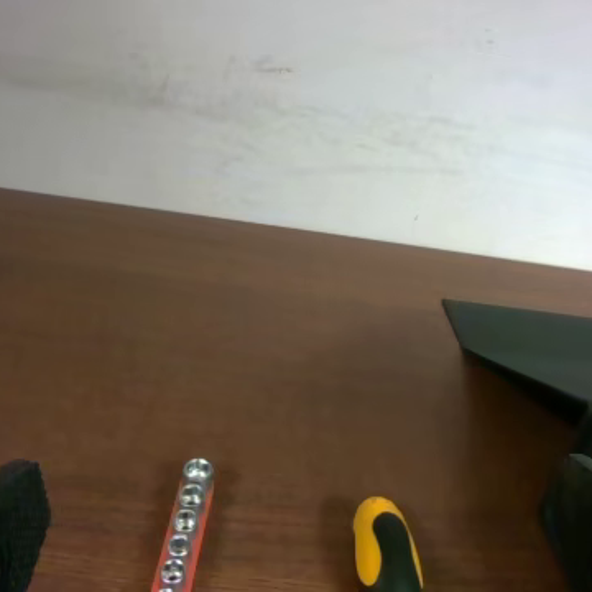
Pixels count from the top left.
Up or down, and how much, to bring the fingers in line with the yellow-handled screwdriver located at (387,551) in the wrist camera picture, in cm?
down: 13.9
Which way to the yellow-handled screwdriver located at (387,551) from the tool tip, left or right?
right
Tell me the distance from the viewpoint to the yellow-handled screwdriver located at (387,551). Give it in cm. Digits only.
24.3
